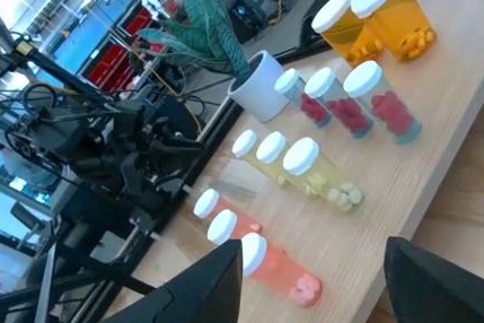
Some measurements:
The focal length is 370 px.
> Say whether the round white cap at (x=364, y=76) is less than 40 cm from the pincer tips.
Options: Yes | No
Yes
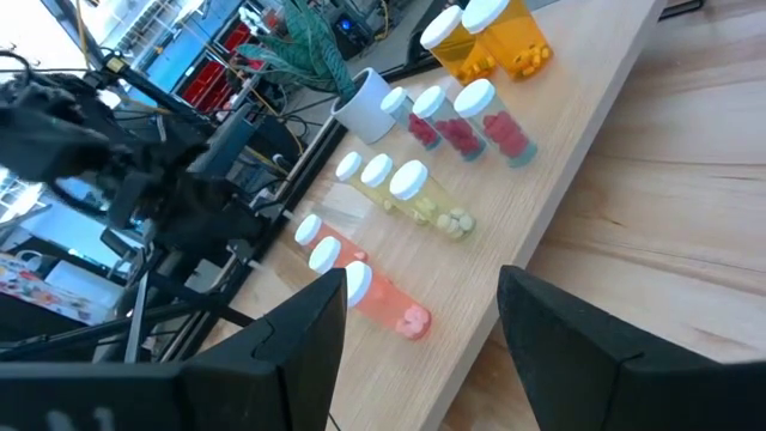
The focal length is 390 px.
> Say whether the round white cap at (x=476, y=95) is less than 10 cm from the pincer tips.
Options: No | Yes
No
